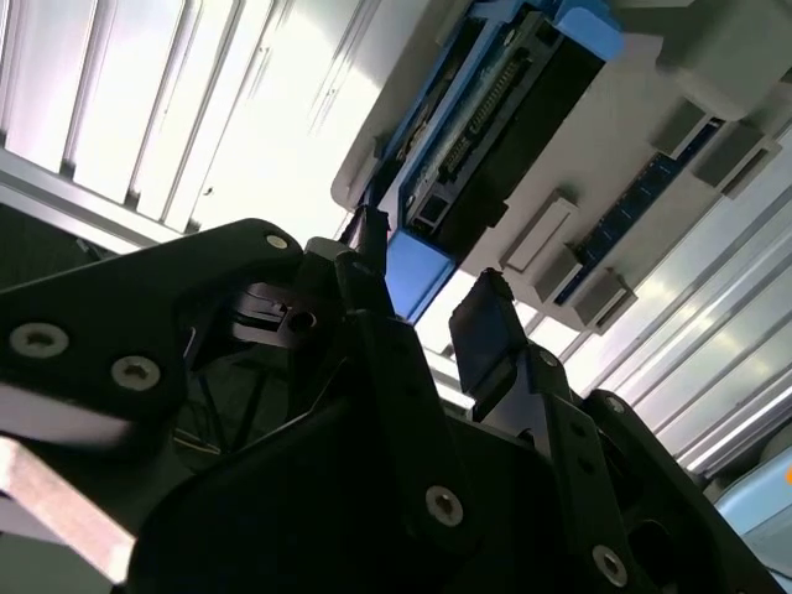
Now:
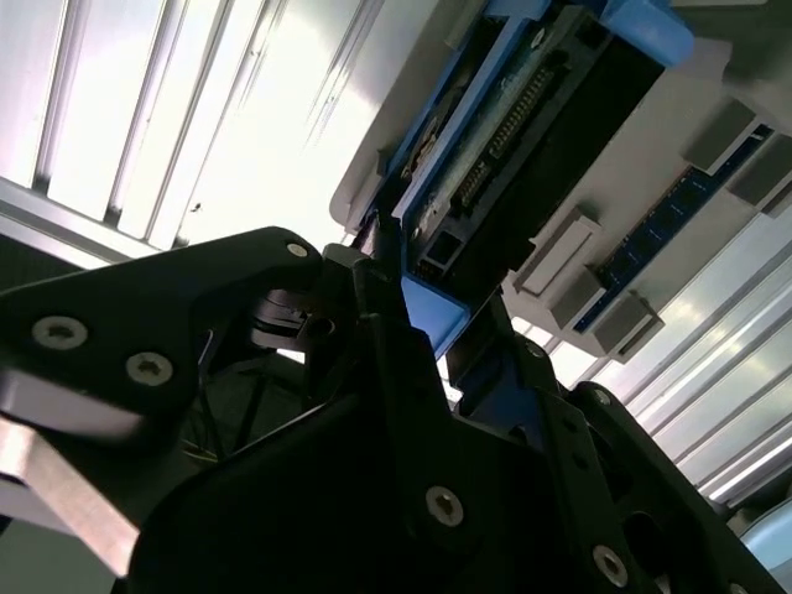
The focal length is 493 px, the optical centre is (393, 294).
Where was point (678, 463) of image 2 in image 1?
[657, 434]
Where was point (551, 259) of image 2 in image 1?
[533, 237]
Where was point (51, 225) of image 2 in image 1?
[77, 208]
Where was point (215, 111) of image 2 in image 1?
[227, 103]
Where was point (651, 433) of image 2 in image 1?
[631, 405]
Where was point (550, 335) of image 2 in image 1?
[534, 311]
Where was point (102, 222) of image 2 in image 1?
[122, 204]
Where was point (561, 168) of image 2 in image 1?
[520, 139]
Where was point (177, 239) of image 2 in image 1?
[190, 221]
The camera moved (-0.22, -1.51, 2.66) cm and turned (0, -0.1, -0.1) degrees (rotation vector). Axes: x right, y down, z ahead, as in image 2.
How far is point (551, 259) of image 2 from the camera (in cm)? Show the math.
Match in image 1: (533, 237)
Lens distortion: small
Corrected for the turn = (533, 237) rotated by (0, 0.1, 0.1) degrees = (534, 237)
Shift in y = 237 - 259 = -22 px
Pixels from centre = 237 - 294 = -57 px
Depth = (focal length * move down - pixels from centre * move ahead) / shift = (493 * (-1.51) - (-57) * 2.66) / (-22) = (-744.43 - (-151.62)) / (-22) = -592.81 / (-22) = 26.9 cm
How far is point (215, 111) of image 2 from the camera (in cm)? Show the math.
Match in image 1: (227, 103)
Lens distortion: small
Corrected for the turn = (227, 103) rotated by (0, 0.1, 0.1) degrees = (228, 103)
Shift in x = 228 - 215 = 13 px
Pixels from centre = 228 - 393 = -165 px
Depth = (focal length * move right - pixels from centre * move ahead) / shift = (493 * (-0.22) - (-165) * 2.66) / 13 = (-108.46 - (-438.9)) / 13 = 330.44 / 13 = 25.4 cm
